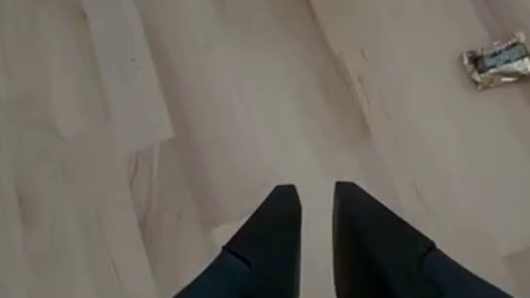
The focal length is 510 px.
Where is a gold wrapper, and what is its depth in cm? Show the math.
Location: (502, 65)
Edges: (497, 42), (511, 82)
Apparent size = √((511 - 497)² + (82 - 42)²) = 42 px
Real size ≈ 3.1 cm
Depth = focal length × real size / apparent size = 510 × 3.1 / 42 = 37.6 cm
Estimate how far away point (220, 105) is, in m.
0.401
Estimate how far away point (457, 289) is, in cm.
6.2
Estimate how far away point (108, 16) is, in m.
0.446
